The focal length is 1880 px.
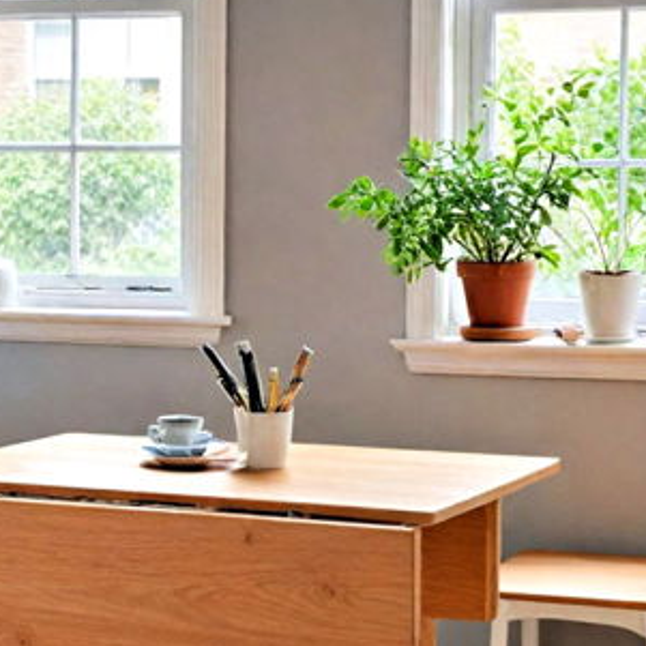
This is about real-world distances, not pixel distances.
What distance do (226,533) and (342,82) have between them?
5.03 feet

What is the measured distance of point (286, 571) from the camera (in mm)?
2829

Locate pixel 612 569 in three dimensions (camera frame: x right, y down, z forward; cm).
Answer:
(57, 49, 376)

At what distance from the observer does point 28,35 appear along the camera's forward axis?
4453mm

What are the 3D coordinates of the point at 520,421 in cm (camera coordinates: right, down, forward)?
(42, 21, 403)

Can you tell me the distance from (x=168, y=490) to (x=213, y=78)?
1.51 meters

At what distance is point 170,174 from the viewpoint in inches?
172

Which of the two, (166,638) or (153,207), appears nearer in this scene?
(166,638)

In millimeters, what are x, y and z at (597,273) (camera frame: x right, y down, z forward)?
(572, -103, 3950)

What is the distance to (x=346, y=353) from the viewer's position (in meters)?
4.15

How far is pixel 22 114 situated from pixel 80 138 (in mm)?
163

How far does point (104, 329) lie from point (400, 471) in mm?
1286

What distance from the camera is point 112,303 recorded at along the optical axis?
439 centimetres

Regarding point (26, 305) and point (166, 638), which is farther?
point (26, 305)

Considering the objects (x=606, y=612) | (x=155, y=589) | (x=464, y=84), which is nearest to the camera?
(x=155, y=589)

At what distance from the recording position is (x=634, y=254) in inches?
161

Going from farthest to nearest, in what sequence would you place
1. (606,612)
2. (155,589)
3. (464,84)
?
(464,84), (606,612), (155,589)

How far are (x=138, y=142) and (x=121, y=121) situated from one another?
0.07m

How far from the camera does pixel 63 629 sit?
2.97m

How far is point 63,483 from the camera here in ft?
9.77

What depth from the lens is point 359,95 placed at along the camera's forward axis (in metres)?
4.12

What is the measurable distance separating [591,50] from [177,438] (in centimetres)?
144
